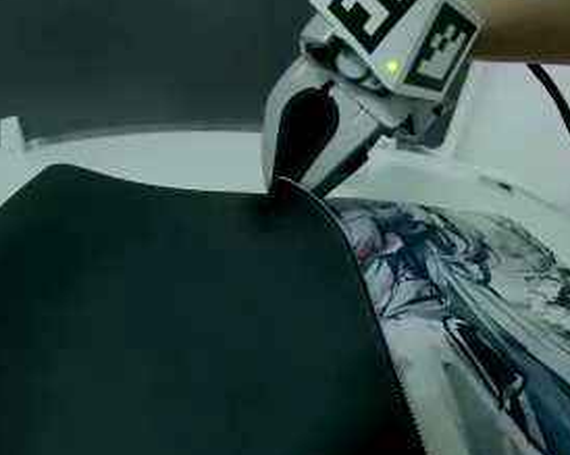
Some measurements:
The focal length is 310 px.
- Find the depth of point (252, 171).
- 38.5 cm
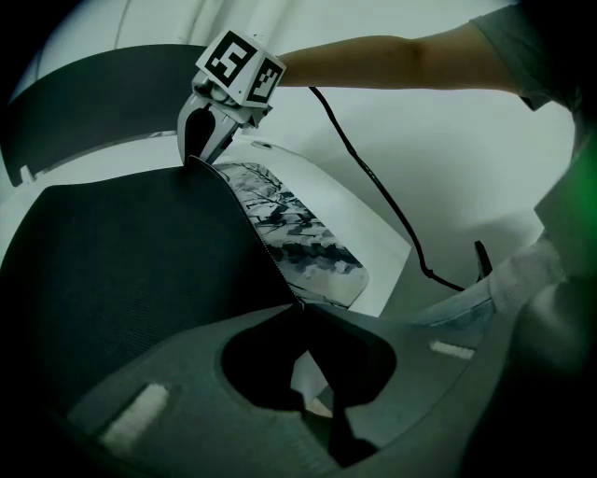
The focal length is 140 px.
- Find the depth of point (223, 246).
- 12.2 cm
